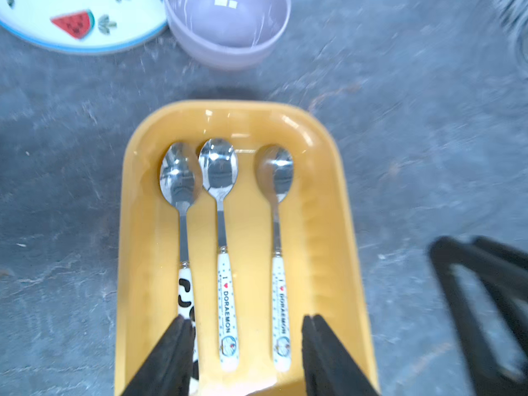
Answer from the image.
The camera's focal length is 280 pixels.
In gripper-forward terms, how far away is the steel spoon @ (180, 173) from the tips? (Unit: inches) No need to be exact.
6 inches from the fingertips.
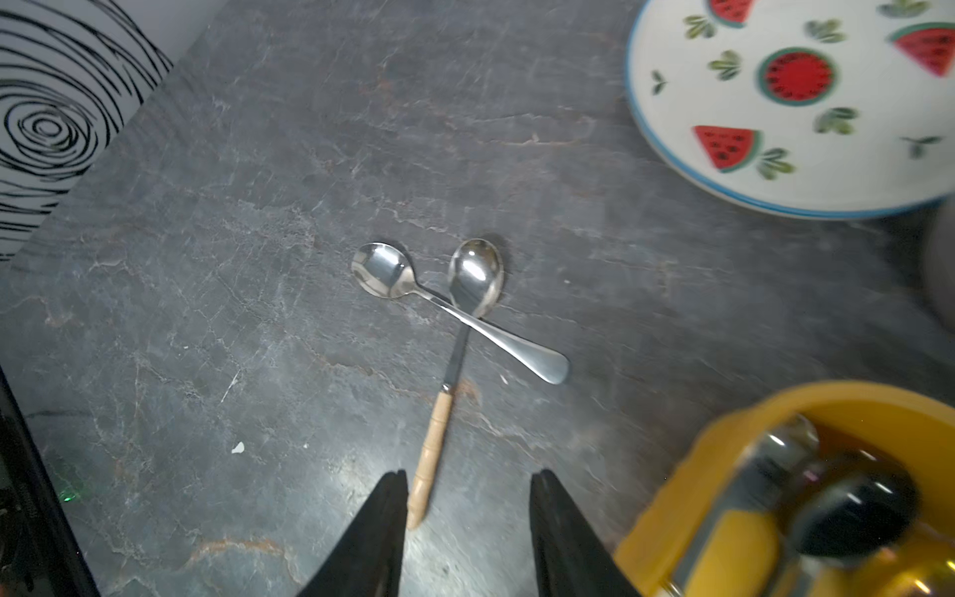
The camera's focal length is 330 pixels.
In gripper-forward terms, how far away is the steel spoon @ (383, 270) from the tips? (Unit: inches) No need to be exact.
6 inches from the fingertips.
